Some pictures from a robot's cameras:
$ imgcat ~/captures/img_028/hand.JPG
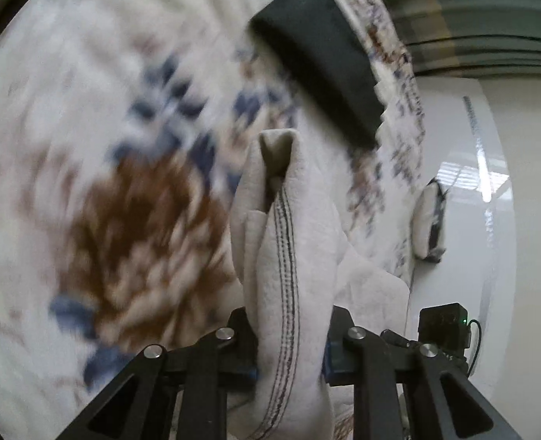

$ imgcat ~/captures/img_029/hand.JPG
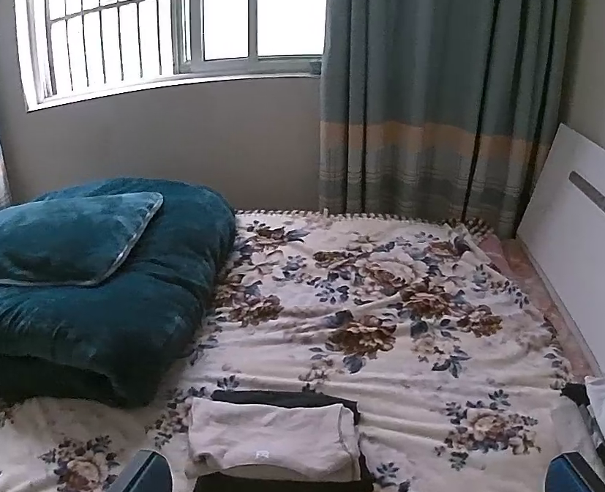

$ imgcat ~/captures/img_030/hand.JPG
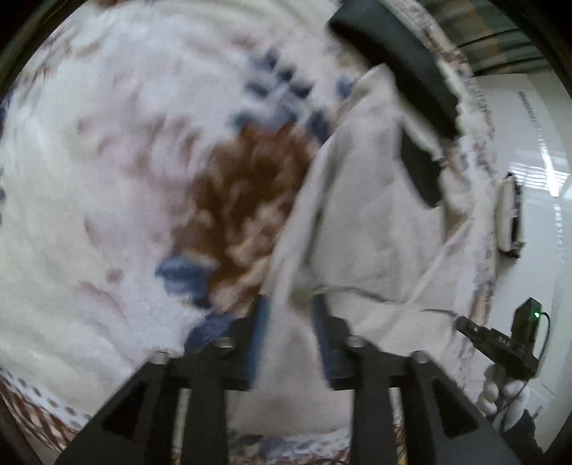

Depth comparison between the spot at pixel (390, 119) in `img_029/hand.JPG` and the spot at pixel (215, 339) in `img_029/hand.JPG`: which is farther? It's the spot at pixel (390, 119) in `img_029/hand.JPG`.
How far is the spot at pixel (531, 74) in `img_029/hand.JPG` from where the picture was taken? 55.0 inches.
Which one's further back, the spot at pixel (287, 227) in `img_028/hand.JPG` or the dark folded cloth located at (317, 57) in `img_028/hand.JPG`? The dark folded cloth located at (317, 57) in `img_028/hand.JPG`.
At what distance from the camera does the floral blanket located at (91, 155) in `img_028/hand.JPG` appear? It's 4.8 inches away.
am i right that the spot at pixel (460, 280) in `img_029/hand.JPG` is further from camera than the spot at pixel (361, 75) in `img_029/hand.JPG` Nope
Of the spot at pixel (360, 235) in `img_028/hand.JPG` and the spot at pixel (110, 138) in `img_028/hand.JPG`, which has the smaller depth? The spot at pixel (110, 138) in `img_028/hand.JPG`, by the look of it.
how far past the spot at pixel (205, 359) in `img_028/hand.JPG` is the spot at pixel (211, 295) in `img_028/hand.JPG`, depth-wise Just about 4.9 inches.
